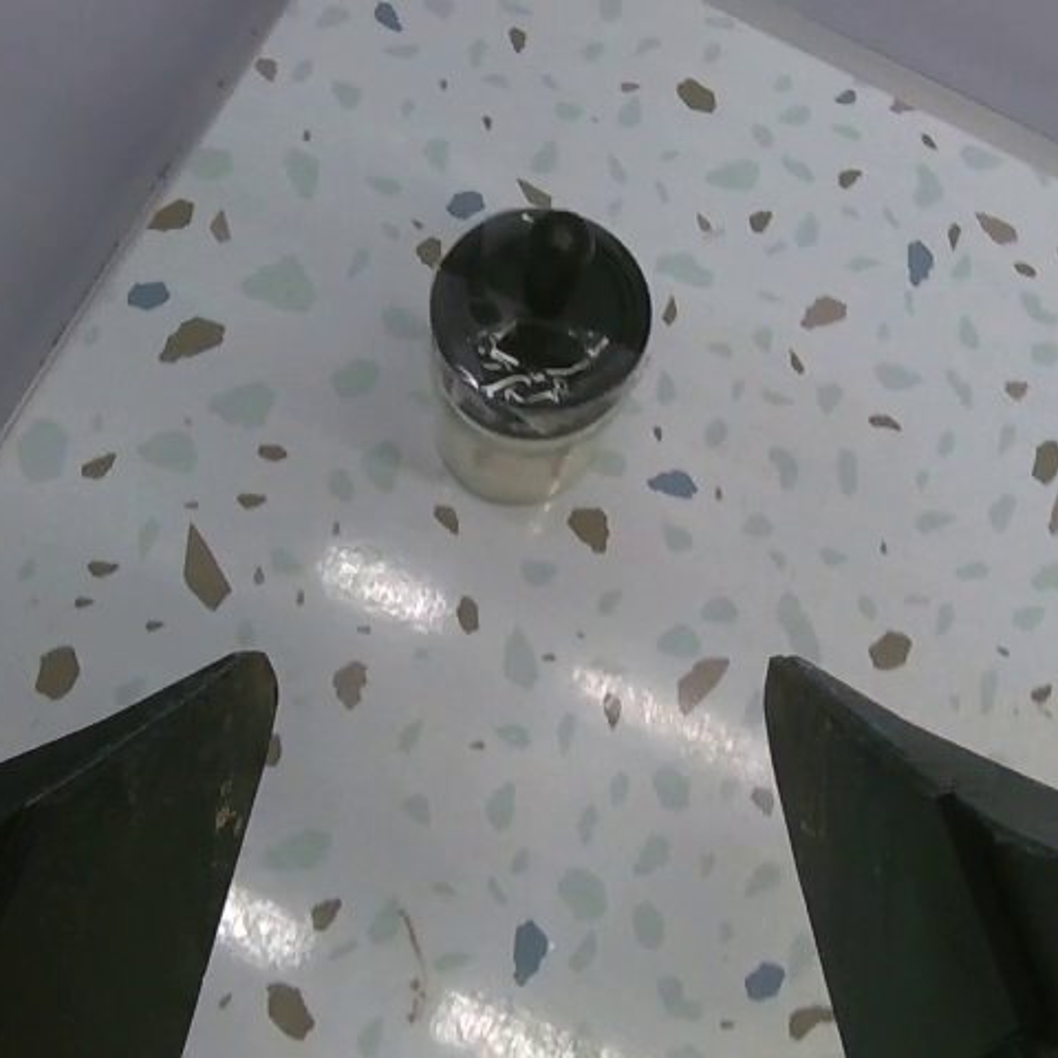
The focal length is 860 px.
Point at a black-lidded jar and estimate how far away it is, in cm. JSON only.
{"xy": [538, 303], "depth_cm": 22.9}
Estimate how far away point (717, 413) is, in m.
0.35
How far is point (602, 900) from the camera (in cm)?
31.5
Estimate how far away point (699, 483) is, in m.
0.35
